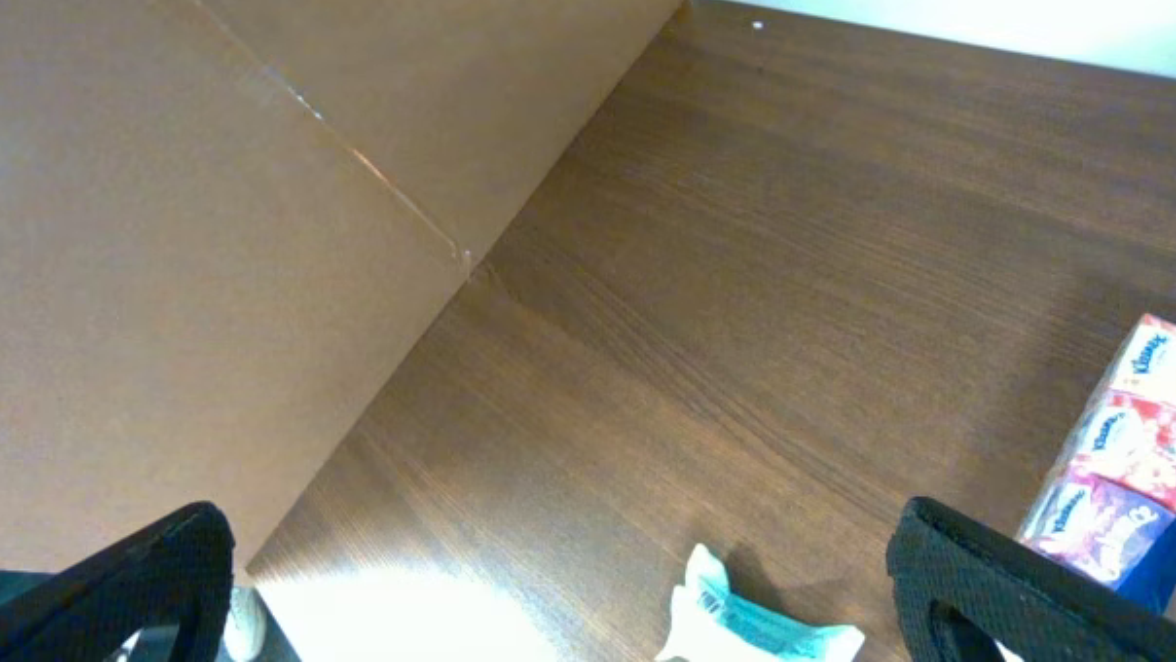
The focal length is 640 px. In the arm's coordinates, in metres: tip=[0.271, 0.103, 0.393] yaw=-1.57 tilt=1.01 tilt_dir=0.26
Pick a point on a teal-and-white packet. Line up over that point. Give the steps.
Teal-and-white packet: pixel (725, 631)
Where the gripper would land: (807, 630)
Error right in the image ≈ -0.051 m
Error up in the image ≈ -0.001 m
Image right, in the arm's axes = (cos(yaw), sin(yaw)) = (cos(-1.57), sin(-1.57)) = (0.001, -1.000)
Image up, in the arm's axes = (-sin(yaw), cos(yaw)) = (1.000, 0.001)
Move = error right × image right + error up × image up = -0.051 × (0.001, -1.000) + (-0.001) × (1.000, 0.001) = (-0.001, 0.051) m
Goal = tip + move = (0.271, 0.103) + (-0.001, 0.051) = (0.270, 0.154) m
Distance to move = √((-0.001)² + 0.051²) = 0.051 m
Lined up before moving (within 0.02 m)? 0.051 ≥ 0.02, so no
